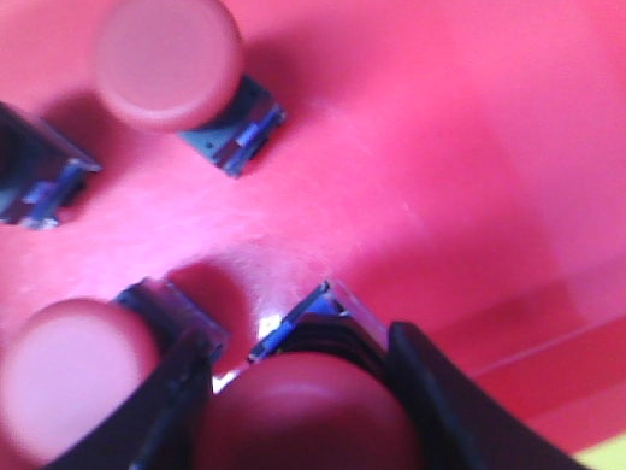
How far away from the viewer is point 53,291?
214 millimetres

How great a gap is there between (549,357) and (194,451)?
148 mm

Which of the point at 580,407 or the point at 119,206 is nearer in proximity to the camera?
the point at 580,407

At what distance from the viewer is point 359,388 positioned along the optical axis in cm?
8.6

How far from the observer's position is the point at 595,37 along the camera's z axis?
8.33 inches

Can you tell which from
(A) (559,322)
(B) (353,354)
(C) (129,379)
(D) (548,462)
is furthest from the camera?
(A) (559,322)

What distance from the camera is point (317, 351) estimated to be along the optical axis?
0.101m

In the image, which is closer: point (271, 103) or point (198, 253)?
point (271, 103)

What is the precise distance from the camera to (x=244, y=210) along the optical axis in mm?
213

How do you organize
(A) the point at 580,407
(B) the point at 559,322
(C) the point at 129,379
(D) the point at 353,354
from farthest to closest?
(B) the point at 559,322 → (A) the point at 580,407 → (C) the point at 129,379 → (D) the point at 353,354

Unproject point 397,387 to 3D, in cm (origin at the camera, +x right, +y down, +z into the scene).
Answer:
(1.4, 2.6, 10.3)

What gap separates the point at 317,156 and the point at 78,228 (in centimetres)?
9.1

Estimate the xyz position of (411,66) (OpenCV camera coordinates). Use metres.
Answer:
(0.036, -0.061, 0.215)

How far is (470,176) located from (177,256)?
0.108 m

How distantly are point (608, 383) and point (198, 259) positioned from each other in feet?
0.447

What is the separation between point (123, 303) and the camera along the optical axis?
16.8 centimetres

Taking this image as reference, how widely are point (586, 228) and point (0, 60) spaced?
0.222 meters

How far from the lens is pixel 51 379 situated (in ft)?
0.440

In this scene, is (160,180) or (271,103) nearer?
(271,103)

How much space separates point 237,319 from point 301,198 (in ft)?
0.160

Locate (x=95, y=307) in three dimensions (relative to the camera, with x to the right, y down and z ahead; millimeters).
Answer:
(-50, 17, 137)

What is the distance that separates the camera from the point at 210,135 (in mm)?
175

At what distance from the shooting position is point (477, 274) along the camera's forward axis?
0.209 m
